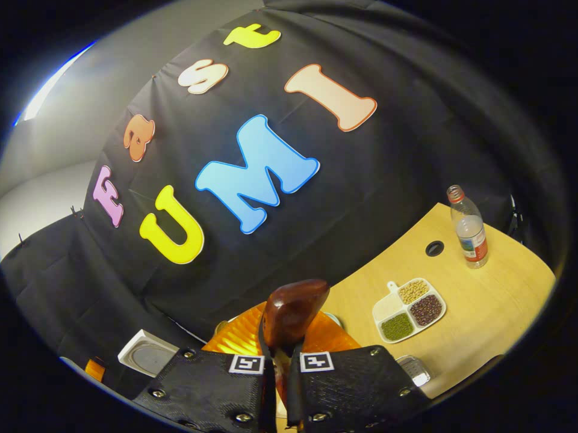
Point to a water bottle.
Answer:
(469, 228)

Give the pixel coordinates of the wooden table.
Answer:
[494, 300]

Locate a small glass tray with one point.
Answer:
(413, 370)

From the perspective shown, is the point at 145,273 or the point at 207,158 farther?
the point at 145,273

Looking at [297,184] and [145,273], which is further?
[145,273]

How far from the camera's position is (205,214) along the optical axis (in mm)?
652

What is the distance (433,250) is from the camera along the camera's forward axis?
39.9 centimetres

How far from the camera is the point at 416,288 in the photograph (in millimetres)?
348

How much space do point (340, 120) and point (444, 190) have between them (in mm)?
440

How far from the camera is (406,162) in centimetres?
50.4

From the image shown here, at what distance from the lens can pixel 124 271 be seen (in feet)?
2.587

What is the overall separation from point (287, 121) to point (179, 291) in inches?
36.85

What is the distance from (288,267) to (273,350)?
1.919ft

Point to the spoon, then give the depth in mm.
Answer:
(292,310), 76 mm

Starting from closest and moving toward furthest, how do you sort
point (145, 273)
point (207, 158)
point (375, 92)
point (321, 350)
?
1. point (321, 350)
2. point (375, 92)
3. point (207, 158)
4. point (145, 273)

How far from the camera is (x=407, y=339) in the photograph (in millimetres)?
262

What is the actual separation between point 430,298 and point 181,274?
902 mm

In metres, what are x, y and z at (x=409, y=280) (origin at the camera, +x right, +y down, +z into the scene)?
(0.306, 0.179, 0.394)

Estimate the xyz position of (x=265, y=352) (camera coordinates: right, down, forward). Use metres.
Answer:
(-0.010, 0.076, 0.073)

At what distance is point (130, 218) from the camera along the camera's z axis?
2.324ft

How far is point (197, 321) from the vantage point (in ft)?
2.561
